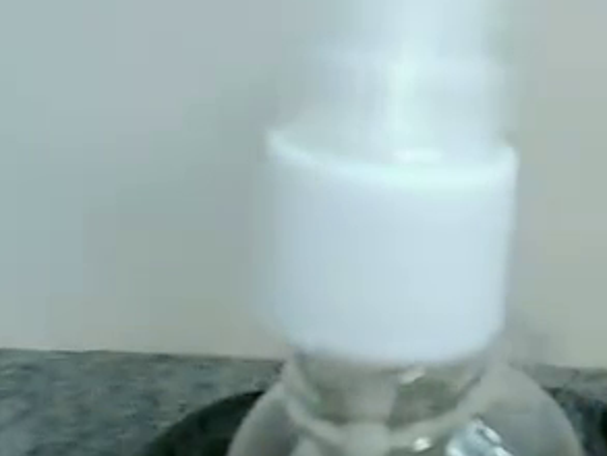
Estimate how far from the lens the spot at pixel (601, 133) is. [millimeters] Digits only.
208
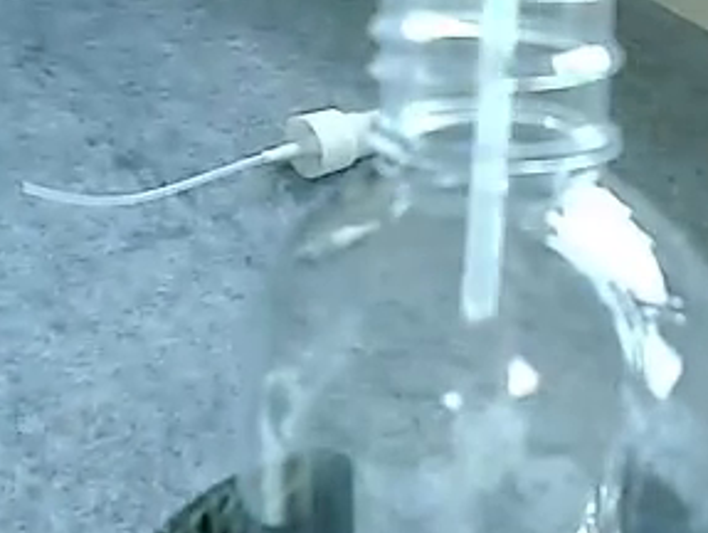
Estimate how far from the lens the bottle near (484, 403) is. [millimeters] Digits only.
100
